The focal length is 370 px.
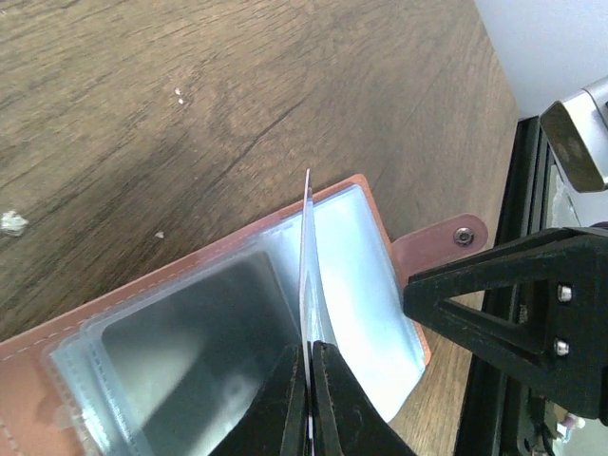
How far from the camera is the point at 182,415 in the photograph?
0.10 meters

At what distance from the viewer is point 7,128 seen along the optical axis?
89 millimetres

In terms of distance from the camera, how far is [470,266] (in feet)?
0.53

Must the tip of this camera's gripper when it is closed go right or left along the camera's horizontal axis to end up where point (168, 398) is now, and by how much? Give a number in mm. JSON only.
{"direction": "left", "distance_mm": 39}

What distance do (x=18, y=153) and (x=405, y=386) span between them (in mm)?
175

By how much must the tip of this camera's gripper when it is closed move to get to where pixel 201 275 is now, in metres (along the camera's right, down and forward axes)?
(-0.033, -0.021, 0.020)

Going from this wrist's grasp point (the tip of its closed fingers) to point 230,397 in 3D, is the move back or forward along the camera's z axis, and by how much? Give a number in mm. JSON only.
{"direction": "forward", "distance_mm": 18}

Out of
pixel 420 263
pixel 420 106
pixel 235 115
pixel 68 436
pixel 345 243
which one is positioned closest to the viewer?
pixel 68 436

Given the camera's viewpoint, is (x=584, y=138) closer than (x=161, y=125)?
No

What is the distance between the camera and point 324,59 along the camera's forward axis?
0.18m

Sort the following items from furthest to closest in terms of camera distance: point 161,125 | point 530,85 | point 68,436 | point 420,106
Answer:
1. point 530,85
2. point 420,106
3. point 161,125
4. point 68,436

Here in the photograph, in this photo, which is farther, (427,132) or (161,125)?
(427,132)

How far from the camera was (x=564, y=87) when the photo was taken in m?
0.44

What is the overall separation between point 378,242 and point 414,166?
7.5 cm

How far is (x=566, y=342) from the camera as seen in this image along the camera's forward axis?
13.9 cm

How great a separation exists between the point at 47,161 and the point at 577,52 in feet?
1.71

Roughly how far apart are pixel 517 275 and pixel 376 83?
131 millimetres

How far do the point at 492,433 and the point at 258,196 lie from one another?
0.731ft

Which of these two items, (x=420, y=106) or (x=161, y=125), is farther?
(x=420, y=106)

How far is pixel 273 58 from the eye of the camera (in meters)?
0.16

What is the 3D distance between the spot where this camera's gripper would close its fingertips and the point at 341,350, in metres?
0.06

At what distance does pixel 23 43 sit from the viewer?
9.5 cm

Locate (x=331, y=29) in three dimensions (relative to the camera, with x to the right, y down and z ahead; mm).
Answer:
(12, -104, 192)

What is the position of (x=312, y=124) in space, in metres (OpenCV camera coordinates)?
(0.002, -0.048, 0.169)

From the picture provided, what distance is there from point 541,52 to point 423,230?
0.38 m

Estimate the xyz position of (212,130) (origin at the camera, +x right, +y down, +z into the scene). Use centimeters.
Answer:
(-3.4, -3.5, 13.1)

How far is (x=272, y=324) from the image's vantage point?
0.421ft
